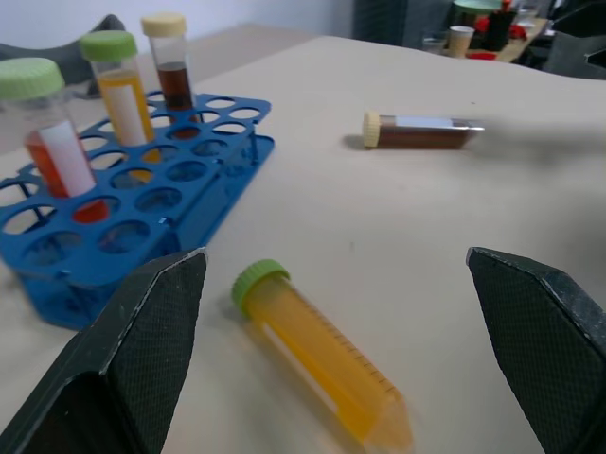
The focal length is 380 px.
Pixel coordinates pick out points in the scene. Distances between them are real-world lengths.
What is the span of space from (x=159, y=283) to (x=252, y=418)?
0.391 feet

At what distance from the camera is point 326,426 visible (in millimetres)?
163

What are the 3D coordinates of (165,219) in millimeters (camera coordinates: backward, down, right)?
(-211, -4, -77)

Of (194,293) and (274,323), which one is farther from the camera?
(274,323)

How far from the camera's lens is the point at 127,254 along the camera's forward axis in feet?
0.62

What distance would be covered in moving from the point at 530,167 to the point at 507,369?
314mm

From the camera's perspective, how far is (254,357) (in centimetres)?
19.1

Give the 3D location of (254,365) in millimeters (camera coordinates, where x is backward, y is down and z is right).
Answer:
(-187, 69, -24)

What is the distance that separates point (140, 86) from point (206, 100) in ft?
0.30

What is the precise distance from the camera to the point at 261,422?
0.17 meters

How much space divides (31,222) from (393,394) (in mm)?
226

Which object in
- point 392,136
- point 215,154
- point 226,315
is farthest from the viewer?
point 392,136

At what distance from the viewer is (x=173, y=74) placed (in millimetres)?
316

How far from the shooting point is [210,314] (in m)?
0.21

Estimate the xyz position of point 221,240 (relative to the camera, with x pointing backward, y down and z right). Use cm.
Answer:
(-26.0, 0.9, -5.6)

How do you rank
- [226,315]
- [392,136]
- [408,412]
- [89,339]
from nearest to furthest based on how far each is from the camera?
[89,339], [408,412], [226,315], [392,136]

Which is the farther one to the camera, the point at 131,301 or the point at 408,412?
the point at 408,412

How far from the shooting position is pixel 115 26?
47.8 centimetres

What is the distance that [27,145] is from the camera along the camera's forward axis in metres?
0.21

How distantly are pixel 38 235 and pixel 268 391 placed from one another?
150mm

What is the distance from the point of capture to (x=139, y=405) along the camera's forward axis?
0.06m

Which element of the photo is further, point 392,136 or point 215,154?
point 392,136

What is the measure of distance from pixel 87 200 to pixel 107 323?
19.6 cm
